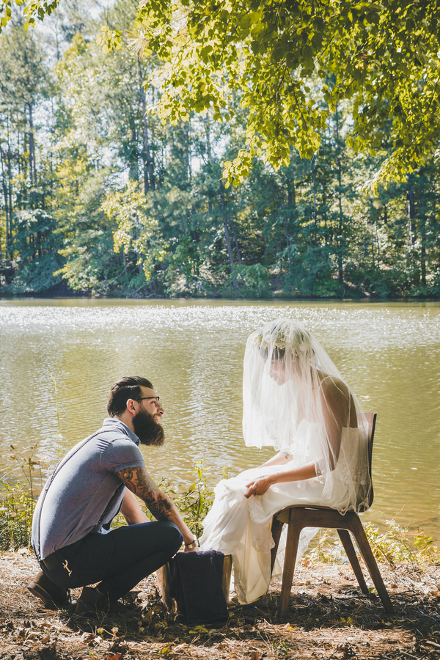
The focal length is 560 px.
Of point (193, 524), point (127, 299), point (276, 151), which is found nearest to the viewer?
point (193, 524)

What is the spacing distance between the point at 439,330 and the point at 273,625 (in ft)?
51.1

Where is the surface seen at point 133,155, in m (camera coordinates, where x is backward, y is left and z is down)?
(-39.75, 6.19, -12.45)

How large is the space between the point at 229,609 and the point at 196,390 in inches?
266

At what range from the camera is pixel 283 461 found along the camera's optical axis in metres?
3.11

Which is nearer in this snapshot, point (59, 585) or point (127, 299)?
point (59, 585)

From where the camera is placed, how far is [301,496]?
2742 millimetres

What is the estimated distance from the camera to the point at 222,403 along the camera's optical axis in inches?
336

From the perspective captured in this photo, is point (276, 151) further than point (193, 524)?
Yes

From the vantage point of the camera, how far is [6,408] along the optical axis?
8320 mm

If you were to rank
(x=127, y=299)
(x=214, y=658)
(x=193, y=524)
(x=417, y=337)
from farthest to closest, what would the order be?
(x=127, y=299), (x=417, y=337), (x=193, y=524), (x=214, y=658)

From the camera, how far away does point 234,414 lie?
7938 millimetres

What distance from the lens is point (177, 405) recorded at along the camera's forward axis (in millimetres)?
8492

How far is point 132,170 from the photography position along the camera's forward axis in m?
41.1

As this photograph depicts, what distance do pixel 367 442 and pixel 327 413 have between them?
24cm

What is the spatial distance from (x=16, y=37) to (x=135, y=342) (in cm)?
3745

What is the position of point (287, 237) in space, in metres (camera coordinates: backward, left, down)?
(-39.22, -4.71, -6.46)

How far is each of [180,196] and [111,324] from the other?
19.1 metres

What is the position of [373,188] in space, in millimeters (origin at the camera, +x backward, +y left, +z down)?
(-6750, -1857, -1707)

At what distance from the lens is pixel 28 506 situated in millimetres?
4363

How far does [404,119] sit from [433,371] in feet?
20.5

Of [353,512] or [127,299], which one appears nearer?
[353,512]

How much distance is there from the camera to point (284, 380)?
9.61ft
